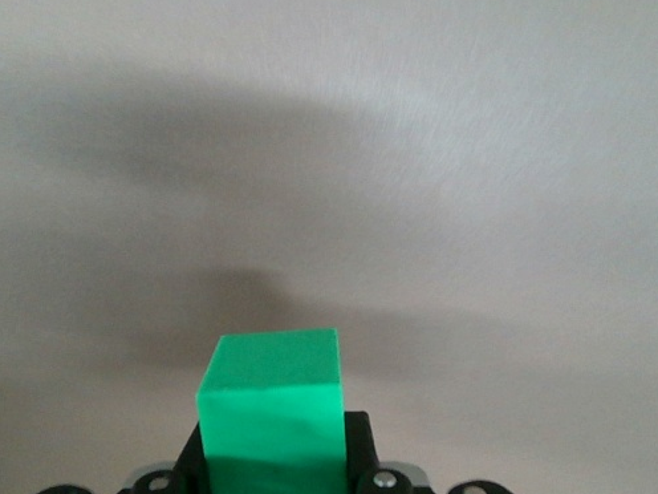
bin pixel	Can't see any bin.
camera depth of the surface at (61, 167)	8.0 in.
the cube camera range	4.8 in.
the surface at (151, 17) z-depth	7.5 in.
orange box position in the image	Orange box not visible.
